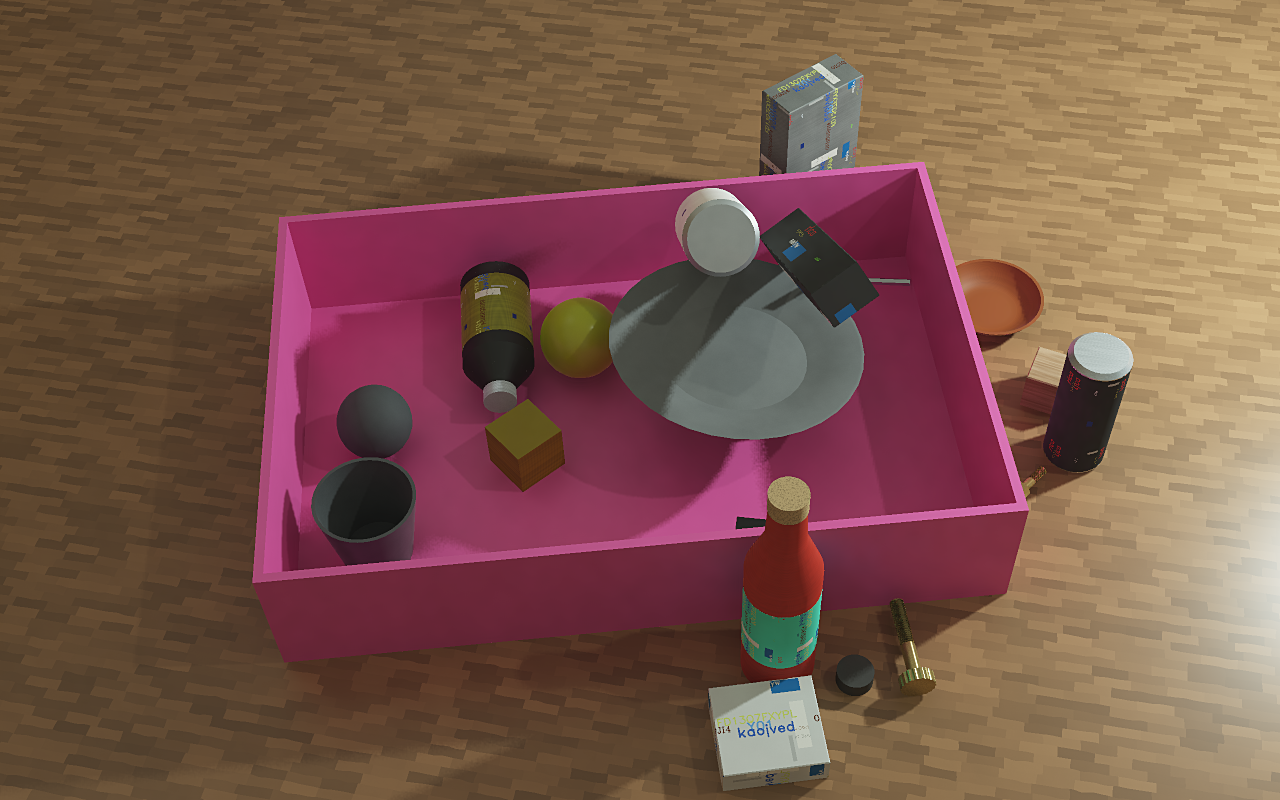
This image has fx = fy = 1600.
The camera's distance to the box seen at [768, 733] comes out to 1.23 metres.
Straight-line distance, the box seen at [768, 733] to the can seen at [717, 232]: 0.42 metres.
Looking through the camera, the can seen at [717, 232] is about 1.35 metres away.
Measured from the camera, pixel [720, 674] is 1.29 metres away.
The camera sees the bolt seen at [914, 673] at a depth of 1.26 metres.
